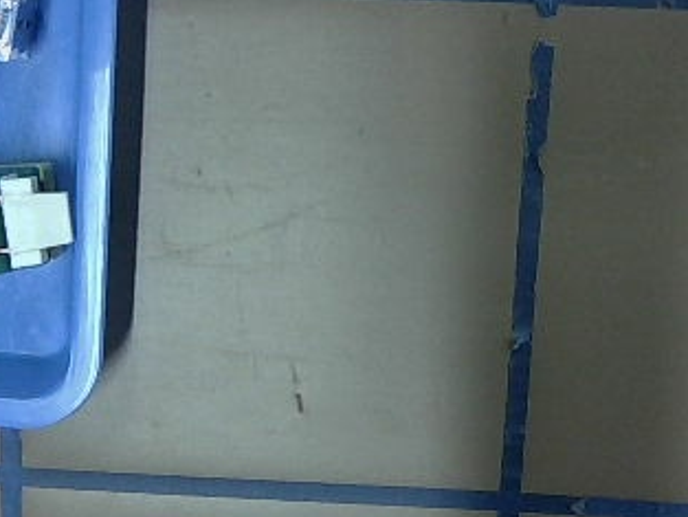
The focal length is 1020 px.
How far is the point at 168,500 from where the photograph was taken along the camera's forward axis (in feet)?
1.64

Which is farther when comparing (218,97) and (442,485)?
(442,485)

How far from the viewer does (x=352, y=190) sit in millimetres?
462

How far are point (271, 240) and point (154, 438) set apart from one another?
0.369ft

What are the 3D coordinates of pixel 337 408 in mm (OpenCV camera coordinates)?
(-3, 70, 485)

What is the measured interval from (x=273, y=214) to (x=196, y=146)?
0.152 feet

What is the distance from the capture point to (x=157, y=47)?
452 millimetres

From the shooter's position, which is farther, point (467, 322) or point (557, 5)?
point (467, 322)

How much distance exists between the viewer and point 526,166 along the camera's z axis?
45.6 centimetres

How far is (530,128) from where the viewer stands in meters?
0.45

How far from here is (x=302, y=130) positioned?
457mm

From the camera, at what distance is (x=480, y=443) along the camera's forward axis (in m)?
0.49

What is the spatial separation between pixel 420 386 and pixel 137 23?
0.690 ft

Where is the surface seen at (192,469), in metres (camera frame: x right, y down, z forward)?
(-0.073, 0.101, 0.496)

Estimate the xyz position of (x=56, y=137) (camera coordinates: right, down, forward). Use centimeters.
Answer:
(-13.1, -5.5, 46.3)

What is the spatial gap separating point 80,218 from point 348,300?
126 mm

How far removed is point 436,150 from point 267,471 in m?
0.17

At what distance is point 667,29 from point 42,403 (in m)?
0.32

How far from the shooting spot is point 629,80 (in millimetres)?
445

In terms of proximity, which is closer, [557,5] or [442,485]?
[557,5]

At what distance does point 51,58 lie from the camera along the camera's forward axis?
0.46 m
